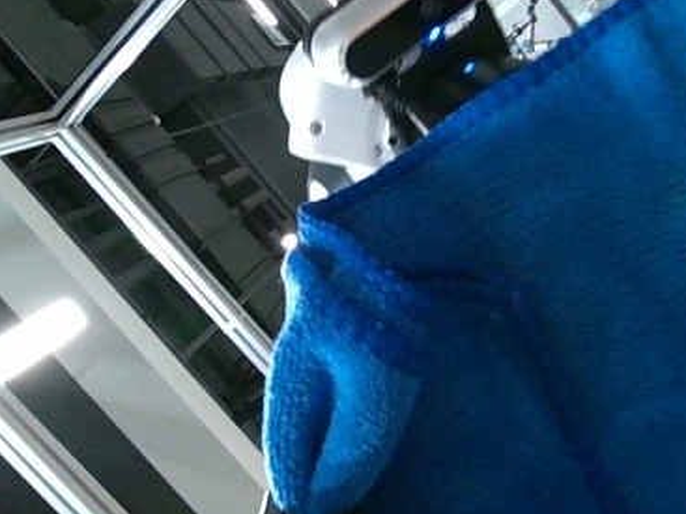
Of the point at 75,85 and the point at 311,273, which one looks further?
the point at 75,85

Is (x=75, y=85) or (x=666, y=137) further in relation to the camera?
(x=75, y=85)

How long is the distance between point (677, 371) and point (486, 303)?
0.044m

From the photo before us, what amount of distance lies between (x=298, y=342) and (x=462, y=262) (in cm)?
4.3

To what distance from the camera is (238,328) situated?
4.306ft

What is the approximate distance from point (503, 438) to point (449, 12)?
0.588ft

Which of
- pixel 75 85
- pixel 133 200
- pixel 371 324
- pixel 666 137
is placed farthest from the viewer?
pixel 133 200

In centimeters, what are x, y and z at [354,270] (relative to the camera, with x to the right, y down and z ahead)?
(0.2, 0.3, 14.5)

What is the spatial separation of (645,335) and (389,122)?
0.172 m

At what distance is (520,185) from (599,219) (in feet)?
0.063

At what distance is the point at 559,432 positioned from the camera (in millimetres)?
156

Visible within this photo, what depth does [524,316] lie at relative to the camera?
0.525 feet

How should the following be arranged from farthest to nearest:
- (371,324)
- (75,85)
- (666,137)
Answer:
(75,85), (666,137), (371,324)

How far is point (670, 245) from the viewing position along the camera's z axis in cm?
16.0

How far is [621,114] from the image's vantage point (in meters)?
0.167

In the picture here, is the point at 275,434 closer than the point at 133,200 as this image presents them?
Yes

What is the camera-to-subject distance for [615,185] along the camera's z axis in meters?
0.164

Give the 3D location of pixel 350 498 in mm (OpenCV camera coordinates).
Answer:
(1, 47, 140)

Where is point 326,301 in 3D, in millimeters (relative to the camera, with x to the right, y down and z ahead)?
(-3, 9, 141)

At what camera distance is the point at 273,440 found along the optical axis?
0.469 feet

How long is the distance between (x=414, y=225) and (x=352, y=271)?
2.6cm

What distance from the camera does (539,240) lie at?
0.539 feet

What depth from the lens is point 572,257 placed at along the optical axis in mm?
163
